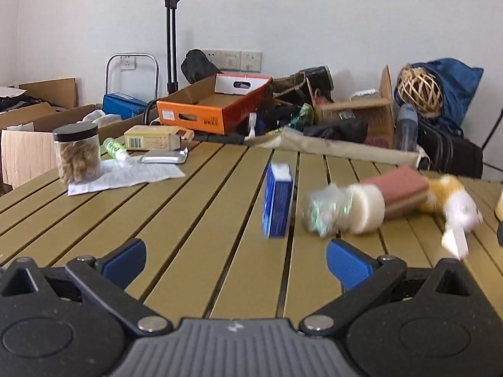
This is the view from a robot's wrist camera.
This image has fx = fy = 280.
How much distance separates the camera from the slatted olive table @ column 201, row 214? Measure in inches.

around 15 inches

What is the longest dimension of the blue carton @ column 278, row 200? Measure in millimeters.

around 90 millimeters

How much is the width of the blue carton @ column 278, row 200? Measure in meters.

around 0.03 meters

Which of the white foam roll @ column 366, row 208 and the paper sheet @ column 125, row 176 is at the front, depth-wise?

the white foam roll

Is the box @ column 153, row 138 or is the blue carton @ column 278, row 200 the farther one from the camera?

the box

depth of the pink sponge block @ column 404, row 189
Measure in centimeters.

around 36 centimeters

